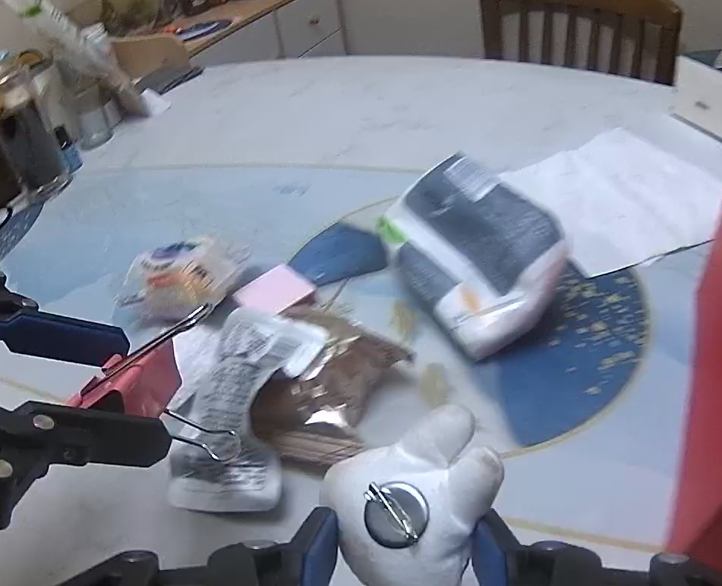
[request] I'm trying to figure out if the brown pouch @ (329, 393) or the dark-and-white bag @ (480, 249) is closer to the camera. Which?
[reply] The brown pouch
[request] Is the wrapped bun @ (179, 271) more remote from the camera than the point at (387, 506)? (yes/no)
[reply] Yes
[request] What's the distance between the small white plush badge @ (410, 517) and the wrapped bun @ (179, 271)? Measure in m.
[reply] Roughly 0.262 m
